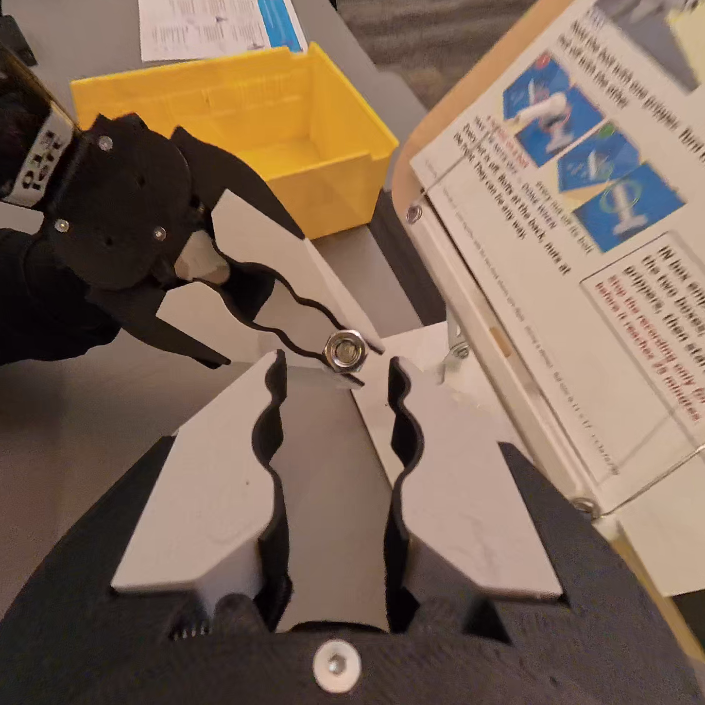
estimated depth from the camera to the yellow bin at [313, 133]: 58 cm
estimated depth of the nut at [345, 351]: 16 cm
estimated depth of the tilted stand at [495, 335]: 23 cm
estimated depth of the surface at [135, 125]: 18 cm
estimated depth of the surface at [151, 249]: 18 cm
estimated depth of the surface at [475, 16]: 248 cm
